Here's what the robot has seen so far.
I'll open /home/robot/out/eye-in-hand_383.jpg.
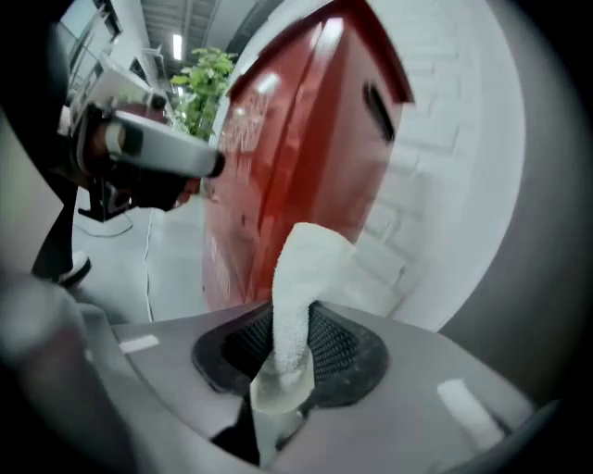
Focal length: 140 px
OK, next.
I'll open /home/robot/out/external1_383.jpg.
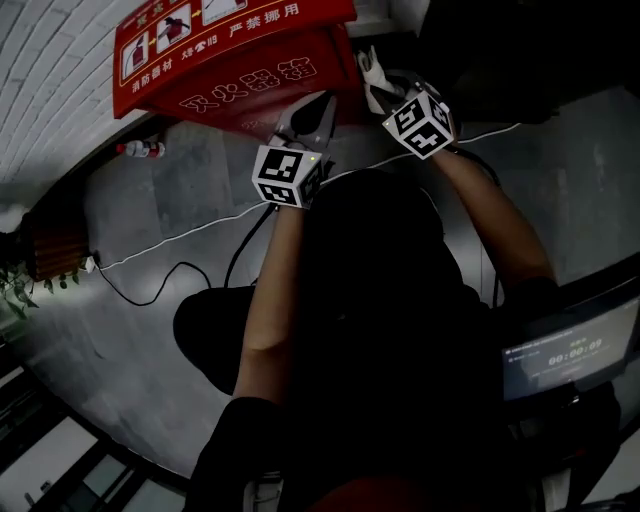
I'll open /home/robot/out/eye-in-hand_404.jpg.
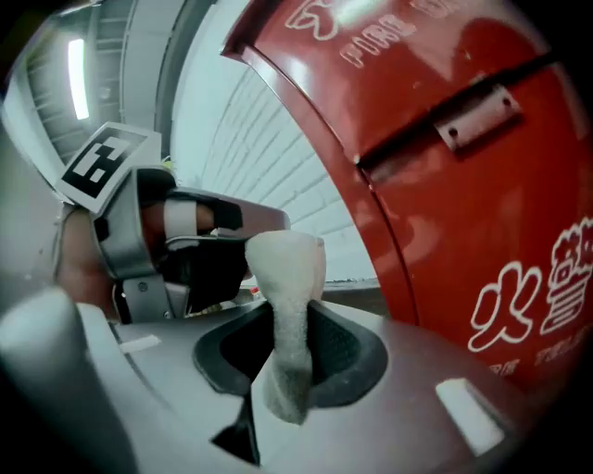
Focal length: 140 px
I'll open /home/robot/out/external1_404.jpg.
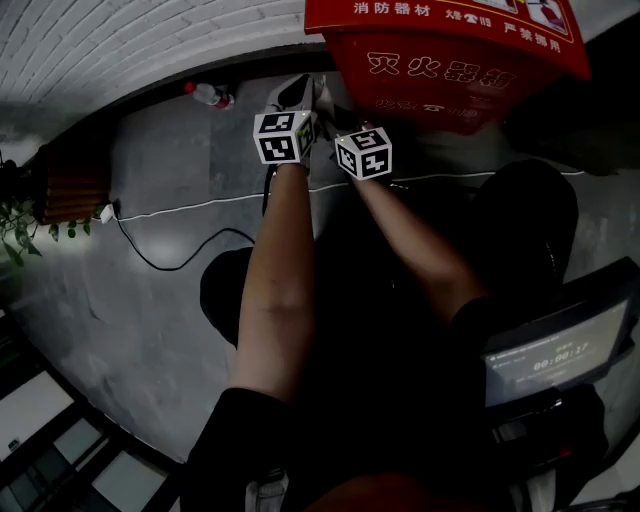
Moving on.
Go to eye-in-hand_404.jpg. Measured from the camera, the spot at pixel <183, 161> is 1334 mm away.
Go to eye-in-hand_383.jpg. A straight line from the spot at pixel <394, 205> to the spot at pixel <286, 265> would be 223 mm long.
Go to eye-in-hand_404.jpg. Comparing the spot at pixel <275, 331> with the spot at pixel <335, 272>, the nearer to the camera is the spot at pixel <275, 331>.
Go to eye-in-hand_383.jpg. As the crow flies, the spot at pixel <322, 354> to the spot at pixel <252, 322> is 57 mm.
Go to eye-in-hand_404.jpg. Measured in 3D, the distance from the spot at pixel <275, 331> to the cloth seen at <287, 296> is 28 mm.
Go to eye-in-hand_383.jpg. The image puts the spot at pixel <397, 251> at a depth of 199 mm.
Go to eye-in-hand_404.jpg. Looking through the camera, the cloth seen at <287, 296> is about 91 mm away.
